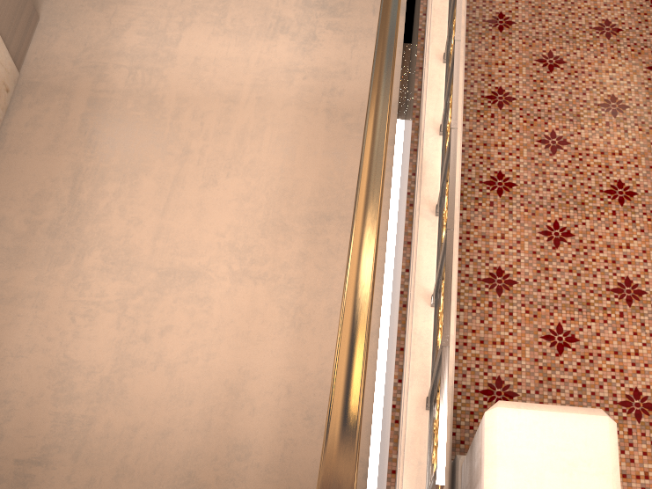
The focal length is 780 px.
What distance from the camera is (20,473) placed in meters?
6.01

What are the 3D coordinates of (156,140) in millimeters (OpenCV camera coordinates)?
(-1660, -1003, 7866)

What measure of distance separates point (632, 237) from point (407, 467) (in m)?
1.61

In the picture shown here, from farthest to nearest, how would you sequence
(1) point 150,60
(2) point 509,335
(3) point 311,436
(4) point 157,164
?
(1) point 150,60, (4) point 157,164, (3) point 311,436, (2) point 509,335

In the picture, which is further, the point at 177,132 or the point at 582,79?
the point at 177,132

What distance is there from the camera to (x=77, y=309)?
6.83 m

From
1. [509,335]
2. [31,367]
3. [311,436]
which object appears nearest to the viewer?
[509,335]

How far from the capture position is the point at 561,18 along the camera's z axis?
432cm

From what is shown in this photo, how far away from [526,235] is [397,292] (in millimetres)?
805

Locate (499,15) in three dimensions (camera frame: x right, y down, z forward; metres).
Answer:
(0.94, -1.22, 4.34)

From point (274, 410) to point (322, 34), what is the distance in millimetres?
4292

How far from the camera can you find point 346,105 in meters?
8.06

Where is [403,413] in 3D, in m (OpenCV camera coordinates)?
(0.29, 0.64, 2.88)

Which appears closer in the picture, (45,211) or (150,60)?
(45,211)

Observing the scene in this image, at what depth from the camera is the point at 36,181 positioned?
762 centimetres

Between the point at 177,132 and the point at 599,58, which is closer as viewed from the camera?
the point at 599,58

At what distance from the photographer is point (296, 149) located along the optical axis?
7.77 meters

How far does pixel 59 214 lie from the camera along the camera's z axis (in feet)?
24.3

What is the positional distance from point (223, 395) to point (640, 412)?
3943mm

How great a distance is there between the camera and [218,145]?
7811mm

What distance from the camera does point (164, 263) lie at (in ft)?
23.2

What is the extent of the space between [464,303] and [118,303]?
13.9 ft

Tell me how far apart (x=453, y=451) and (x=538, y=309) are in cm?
77
